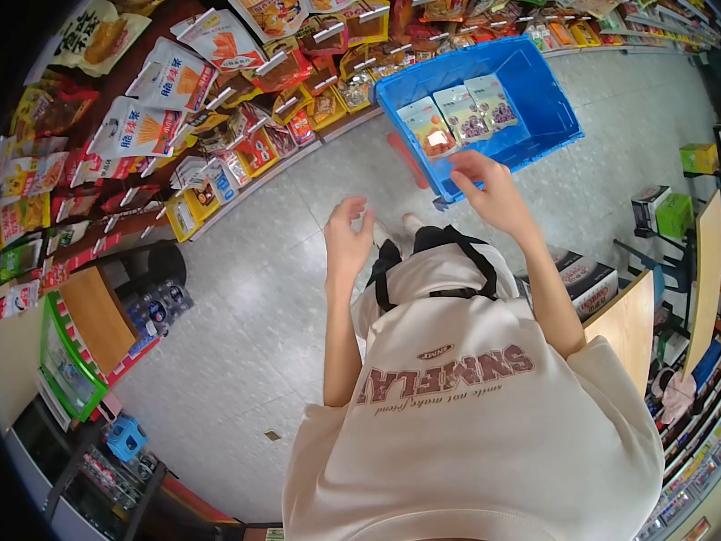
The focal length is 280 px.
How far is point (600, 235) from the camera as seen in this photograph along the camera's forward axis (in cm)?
133.0

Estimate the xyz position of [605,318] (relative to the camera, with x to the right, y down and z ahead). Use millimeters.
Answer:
(965, 182, 761)

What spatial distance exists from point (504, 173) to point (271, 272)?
4.661ft

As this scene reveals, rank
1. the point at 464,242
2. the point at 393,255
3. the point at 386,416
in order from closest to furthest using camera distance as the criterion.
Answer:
the point at 386,416 < the point at 464,242 < the point at 393,255

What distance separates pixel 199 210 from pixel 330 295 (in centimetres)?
117.7

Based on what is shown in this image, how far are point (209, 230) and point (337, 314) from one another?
1.392 metres

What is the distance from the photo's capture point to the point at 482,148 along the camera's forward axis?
2.933ft

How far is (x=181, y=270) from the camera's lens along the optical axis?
1.533 m

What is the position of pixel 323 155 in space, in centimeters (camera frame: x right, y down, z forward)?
(-20.6, -59.4, 133.9)

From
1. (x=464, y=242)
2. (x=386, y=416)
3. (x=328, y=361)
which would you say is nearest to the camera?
(x=386, y=416)

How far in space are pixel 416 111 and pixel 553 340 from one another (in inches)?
34.50

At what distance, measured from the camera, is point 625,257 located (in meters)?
1.383

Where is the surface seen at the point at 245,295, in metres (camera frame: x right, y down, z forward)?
(-0.702, 0.144, 1.565)

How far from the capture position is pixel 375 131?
1.286 m

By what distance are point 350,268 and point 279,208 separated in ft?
3.783

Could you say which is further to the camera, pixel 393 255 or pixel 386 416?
pixel 393 255

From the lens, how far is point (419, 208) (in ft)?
4.545

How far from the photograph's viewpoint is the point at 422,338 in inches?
12.24

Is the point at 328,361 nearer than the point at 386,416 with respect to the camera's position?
No

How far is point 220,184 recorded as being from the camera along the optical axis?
118.8 centimetres

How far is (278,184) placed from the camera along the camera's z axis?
1402 mm

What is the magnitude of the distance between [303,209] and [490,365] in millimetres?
1346
